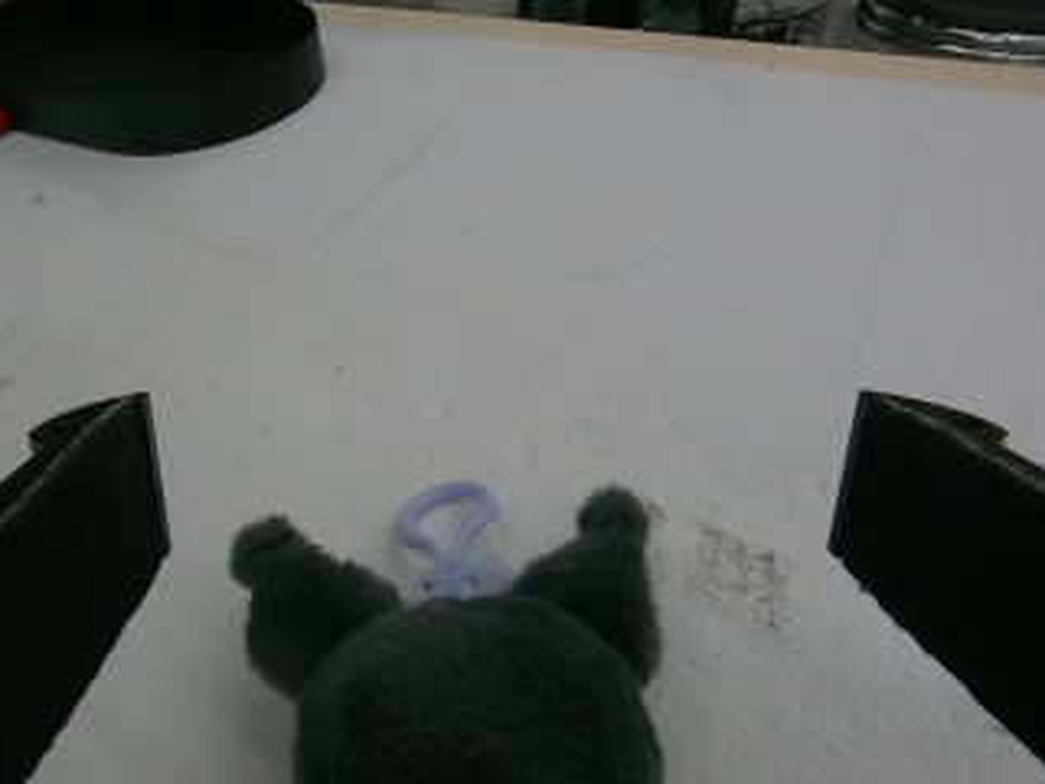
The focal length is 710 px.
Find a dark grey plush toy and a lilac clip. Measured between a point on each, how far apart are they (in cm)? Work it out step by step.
Dark grey plush toy: pixel (475, 690), depth ≈ 11.3 cm
Lilac clip: pixel (452, 579), depth ≈ 18.1 cm
Gap in the image plane ≈ 0.1 cm
Depth gap = 18.1 - 11.3 = 6.8 cm
Distance = sqrt(gap in the image plane^2 + depth gap^2) = sqrt(0.1^2 + 6.8^2) = 6.8 cm
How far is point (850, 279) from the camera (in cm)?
24.4
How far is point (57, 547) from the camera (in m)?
0.067
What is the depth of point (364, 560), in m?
0.190
